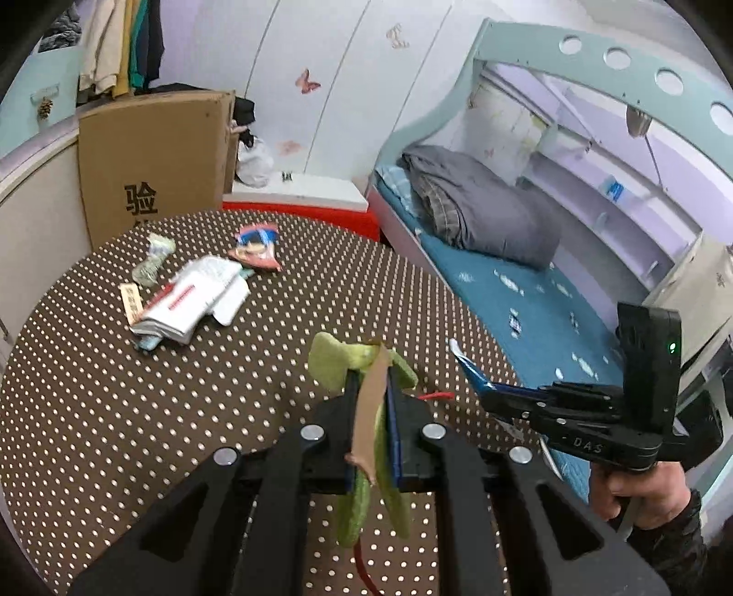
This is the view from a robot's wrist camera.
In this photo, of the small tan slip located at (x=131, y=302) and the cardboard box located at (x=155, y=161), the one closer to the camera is the small tan slip.
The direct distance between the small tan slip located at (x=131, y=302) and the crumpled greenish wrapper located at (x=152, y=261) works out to seven centimetres.
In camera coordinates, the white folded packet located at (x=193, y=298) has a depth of twenty centimetres.
